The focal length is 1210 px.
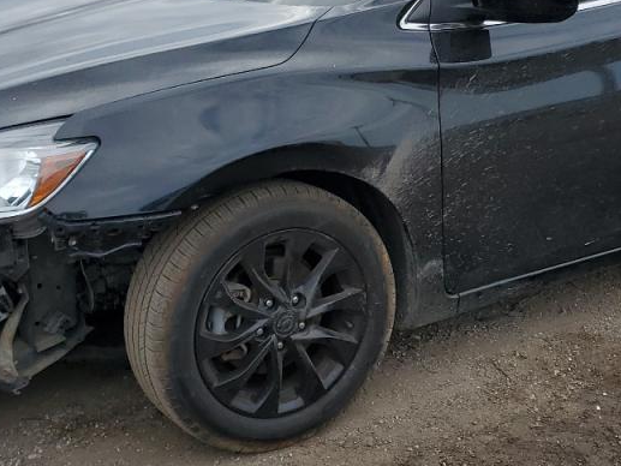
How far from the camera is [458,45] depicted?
3254 millimetres

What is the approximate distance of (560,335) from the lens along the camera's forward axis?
13.0 ft

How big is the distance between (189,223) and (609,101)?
1319 millimetres

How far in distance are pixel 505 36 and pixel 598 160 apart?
51cm

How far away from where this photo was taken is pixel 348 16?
3.20m

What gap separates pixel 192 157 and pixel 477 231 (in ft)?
3.00

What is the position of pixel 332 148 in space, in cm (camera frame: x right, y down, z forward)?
(6, -22, 310)

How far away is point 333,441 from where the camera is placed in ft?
11.1

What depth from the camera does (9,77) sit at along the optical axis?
304 centimetres

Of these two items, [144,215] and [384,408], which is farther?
[384,408]

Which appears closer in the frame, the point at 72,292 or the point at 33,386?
the point at 72,292

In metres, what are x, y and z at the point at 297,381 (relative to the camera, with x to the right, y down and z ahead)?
(-0.03, 0.40, 3.31)

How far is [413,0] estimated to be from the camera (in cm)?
323

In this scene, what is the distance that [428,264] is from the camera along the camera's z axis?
3388 mm

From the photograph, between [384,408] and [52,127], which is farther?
[384,408]

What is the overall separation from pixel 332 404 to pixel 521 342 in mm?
862

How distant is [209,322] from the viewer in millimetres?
3078

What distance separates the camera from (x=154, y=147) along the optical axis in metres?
2.92

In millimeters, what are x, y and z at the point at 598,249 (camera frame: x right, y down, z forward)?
(893, 52, 3687)

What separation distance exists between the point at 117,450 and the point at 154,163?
88cm

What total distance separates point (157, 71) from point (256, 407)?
3.01 feet
